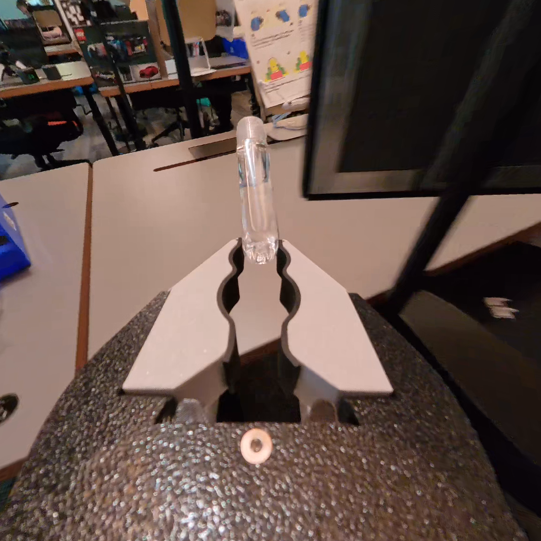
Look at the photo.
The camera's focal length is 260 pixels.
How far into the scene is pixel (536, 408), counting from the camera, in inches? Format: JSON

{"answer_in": 11.5}

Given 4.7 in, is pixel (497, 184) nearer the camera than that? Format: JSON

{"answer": false}

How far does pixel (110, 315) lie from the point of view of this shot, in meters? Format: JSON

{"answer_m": 0.355}

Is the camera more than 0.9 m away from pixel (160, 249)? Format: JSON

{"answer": false}

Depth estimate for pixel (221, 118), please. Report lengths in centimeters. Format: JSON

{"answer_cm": 248.6}

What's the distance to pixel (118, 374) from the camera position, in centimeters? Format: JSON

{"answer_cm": 6.5}

